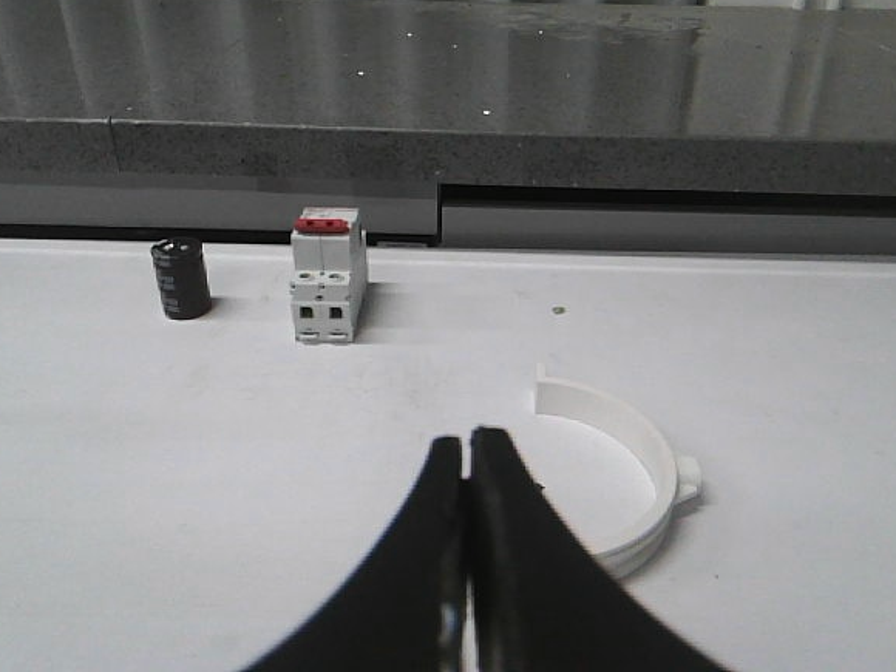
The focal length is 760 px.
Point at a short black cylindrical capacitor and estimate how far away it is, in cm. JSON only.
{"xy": [178, 255], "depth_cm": 46.9}
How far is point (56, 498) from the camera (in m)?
0.352
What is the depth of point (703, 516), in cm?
34.7
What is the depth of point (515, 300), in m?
0.519
